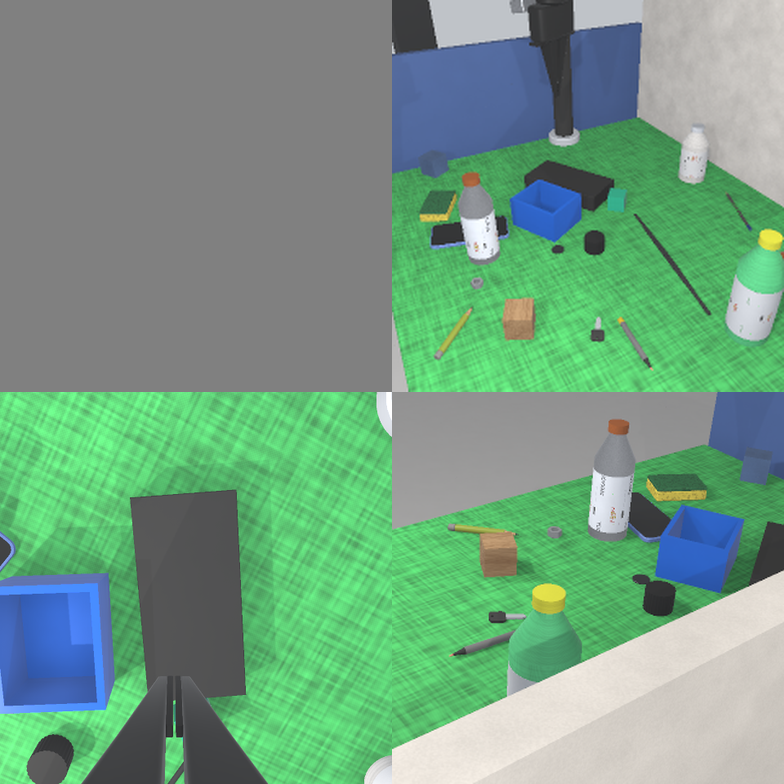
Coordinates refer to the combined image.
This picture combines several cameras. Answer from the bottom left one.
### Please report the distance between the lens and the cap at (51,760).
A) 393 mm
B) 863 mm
A) 393 mm

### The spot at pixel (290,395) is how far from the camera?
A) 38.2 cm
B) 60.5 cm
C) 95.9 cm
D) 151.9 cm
A) 38.2 cm

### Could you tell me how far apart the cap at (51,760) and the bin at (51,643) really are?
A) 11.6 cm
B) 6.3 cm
A) 11.6 cm

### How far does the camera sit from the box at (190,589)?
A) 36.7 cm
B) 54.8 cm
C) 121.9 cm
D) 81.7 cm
A) 36.7 cm

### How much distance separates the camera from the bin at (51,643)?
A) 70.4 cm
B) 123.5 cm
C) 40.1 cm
C) 40.1 cm

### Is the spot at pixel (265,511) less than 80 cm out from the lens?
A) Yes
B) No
A) Yes

